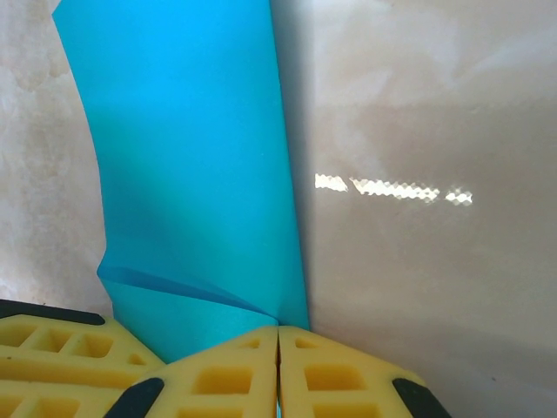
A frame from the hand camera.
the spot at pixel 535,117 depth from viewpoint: 6 centimeters.
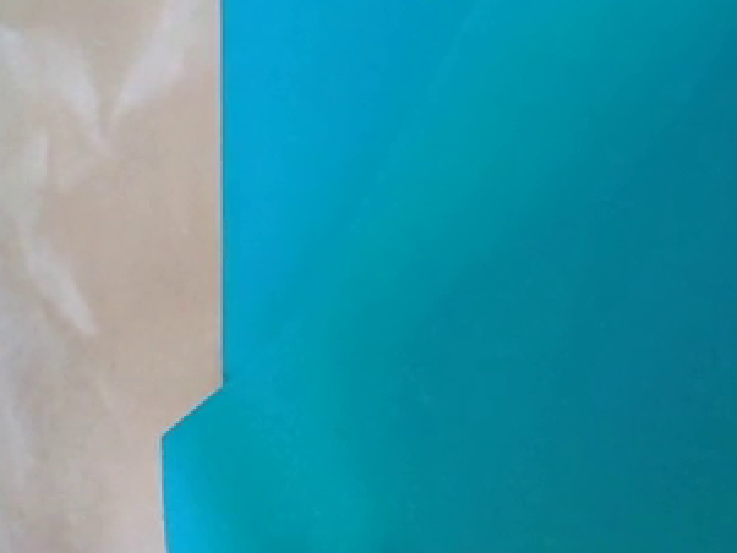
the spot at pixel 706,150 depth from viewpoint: 6 centimeters.
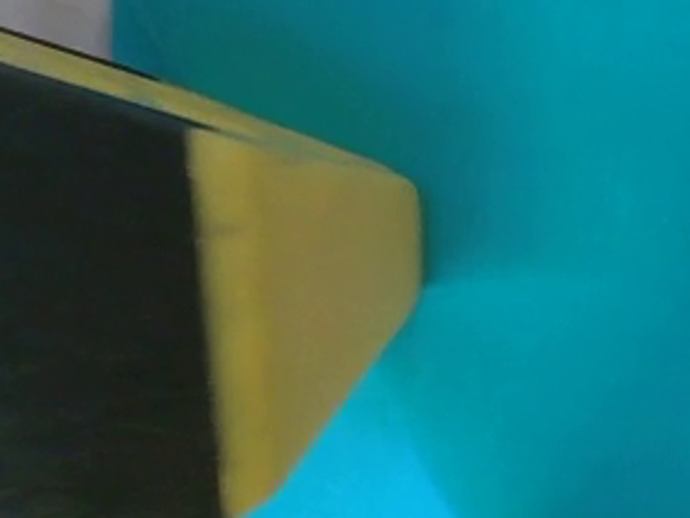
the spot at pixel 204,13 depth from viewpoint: 13 centimeters.
